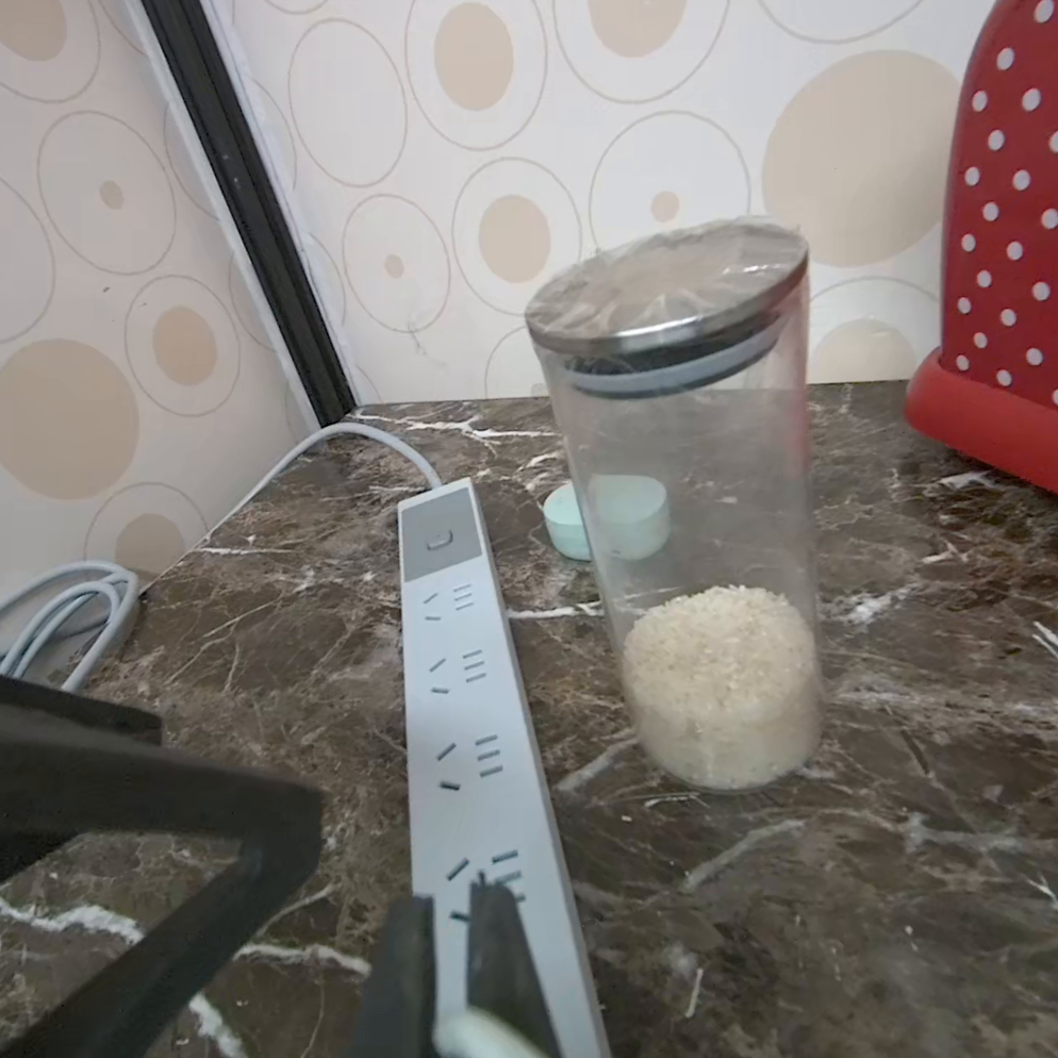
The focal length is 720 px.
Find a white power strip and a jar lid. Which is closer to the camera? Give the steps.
White power strip: pixel (473, 756), depth ≈ 23.9 cm
Jar lid: pixel (672, 291), depth ≈ 16.6 cm
Compare the depths: 16.6 < 23.9
Answer: jar lid
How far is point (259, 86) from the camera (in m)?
0.559
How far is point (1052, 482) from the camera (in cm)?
27.3
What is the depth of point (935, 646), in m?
0.255
